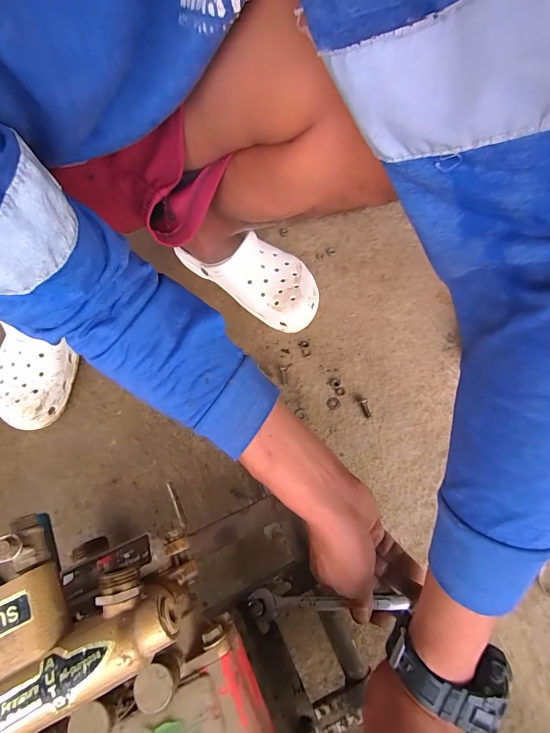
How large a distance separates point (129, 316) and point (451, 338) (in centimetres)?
46.4

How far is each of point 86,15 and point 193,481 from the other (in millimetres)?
448

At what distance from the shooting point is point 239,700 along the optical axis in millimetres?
210

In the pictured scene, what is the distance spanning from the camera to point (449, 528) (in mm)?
213

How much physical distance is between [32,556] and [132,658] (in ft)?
0.245

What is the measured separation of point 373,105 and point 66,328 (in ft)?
0.806

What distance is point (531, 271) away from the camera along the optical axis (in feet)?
0.572

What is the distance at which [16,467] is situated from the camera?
49.7 centimetres

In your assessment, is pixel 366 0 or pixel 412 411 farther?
pixel 412 411

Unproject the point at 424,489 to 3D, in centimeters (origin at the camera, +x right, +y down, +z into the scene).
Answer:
(19.9, 16.5, 45.4)

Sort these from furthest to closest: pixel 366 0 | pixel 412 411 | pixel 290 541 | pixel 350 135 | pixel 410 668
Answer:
1. pixel 412 411
2. pixel 290 541
3. pixel 410 668
4. pixel 350 135
5. pixel 366 0

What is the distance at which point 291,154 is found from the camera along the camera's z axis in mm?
217

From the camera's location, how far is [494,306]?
0.634 ft

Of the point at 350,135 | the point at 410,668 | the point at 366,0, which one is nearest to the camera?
the point at 366,0

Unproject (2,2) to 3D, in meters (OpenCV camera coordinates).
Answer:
(-0.114, -0.152, 0.146)

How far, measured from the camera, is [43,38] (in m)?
0.164

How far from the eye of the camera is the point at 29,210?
7.66 inches

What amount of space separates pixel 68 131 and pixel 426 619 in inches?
15.10

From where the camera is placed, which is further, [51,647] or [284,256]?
[284,256]

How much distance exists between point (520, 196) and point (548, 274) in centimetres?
4.5

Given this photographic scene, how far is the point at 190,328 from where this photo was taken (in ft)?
0.943

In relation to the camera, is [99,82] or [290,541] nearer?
[99,82]

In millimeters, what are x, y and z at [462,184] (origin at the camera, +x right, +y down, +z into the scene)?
(86, -84, 158)
